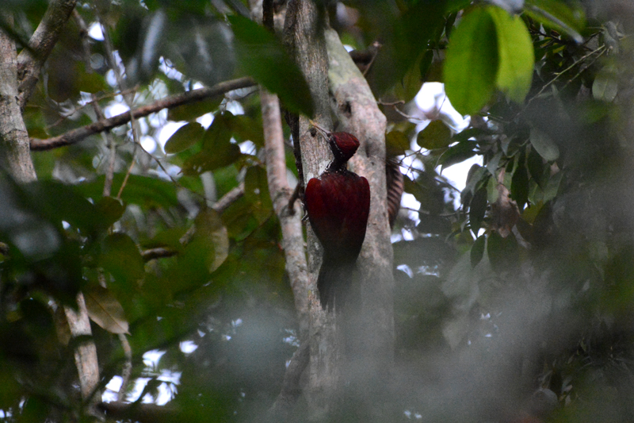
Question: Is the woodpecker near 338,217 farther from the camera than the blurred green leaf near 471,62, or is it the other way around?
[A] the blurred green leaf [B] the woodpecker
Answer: B

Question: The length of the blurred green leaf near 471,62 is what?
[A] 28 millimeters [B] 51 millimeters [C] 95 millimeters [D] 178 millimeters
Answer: C

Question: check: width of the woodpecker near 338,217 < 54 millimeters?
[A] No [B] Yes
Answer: A

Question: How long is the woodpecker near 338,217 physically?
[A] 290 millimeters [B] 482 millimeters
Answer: A

